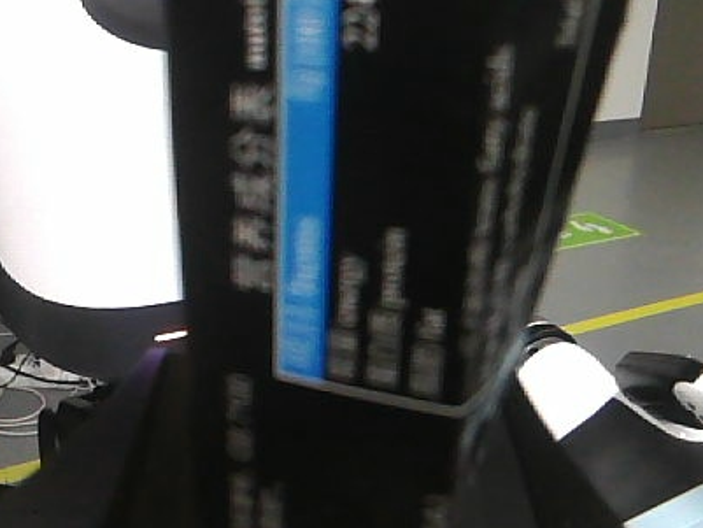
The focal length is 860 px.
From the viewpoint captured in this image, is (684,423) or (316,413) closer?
(316,413)

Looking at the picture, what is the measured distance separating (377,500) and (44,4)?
0.56m

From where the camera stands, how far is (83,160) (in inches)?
23.24

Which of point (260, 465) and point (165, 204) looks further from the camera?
point (165, 204)

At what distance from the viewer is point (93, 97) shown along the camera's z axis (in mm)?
576

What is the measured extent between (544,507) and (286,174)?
4.1cm

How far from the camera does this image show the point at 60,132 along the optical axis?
1.910 ft

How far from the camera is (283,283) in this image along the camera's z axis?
0.212ft

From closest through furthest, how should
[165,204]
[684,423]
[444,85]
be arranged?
[444,85] < [684,423] < [165,204]

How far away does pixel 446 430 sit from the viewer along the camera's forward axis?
6.6cm

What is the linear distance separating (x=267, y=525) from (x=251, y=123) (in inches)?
1.38

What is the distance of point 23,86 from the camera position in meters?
0.57

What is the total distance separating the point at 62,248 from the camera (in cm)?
61.1

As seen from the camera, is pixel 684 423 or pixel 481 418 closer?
pixel 481 418

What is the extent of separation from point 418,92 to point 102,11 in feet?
1.82

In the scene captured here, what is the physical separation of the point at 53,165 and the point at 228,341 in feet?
1.85

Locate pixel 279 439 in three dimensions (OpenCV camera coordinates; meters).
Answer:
(-0.006, 0.014, 0.071)

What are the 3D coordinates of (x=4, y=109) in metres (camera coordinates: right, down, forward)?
(-0.239, -0.106, 0.582)

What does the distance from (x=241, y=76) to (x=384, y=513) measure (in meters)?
0.04

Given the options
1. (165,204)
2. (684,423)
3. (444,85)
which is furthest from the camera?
(165,204)

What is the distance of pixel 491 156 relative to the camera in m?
0.06

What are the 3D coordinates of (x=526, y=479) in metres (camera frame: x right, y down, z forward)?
(0.017, 0.020, 0.084)

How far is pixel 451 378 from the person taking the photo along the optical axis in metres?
0.06
